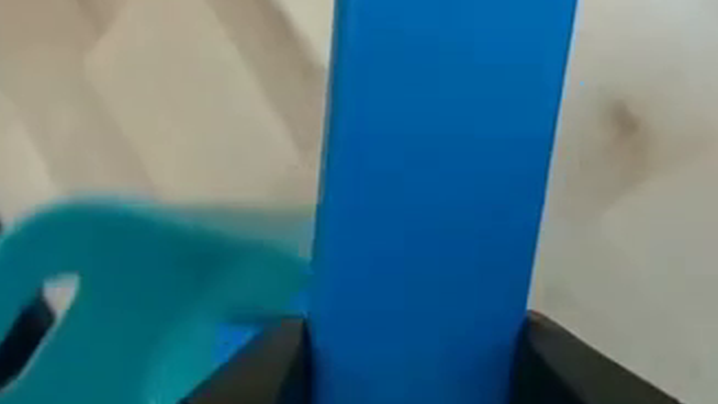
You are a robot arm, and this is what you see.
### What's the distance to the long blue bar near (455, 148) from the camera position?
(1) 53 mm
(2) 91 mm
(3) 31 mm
(2)

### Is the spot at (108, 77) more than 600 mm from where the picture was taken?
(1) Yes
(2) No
(2)

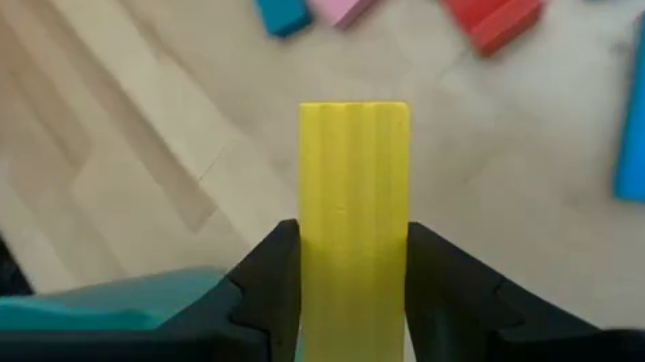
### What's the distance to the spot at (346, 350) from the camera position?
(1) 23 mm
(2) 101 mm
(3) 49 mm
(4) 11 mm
(2)

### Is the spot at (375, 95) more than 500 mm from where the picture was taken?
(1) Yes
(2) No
(2)

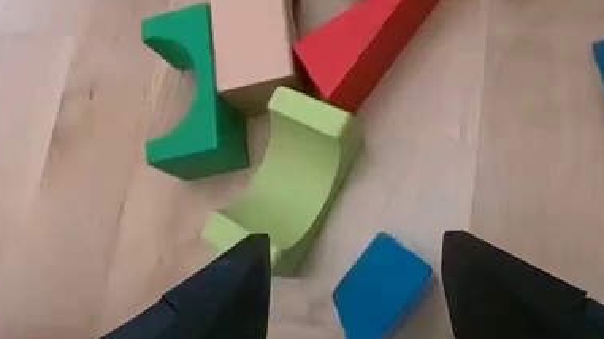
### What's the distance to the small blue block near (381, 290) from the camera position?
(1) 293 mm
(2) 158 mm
(2)

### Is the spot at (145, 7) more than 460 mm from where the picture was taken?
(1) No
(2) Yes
(1)

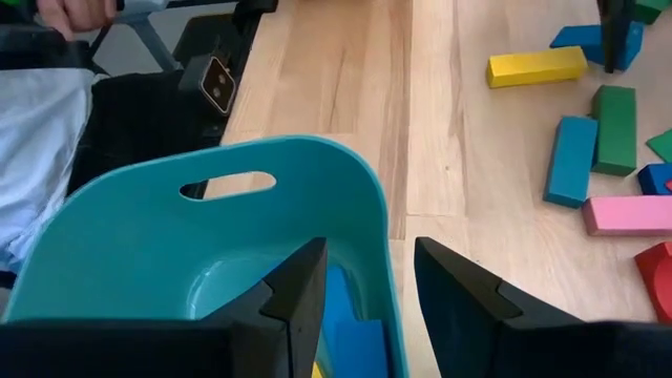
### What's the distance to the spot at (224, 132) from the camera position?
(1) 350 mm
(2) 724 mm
(1)

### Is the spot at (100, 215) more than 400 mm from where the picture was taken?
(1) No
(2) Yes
(1)

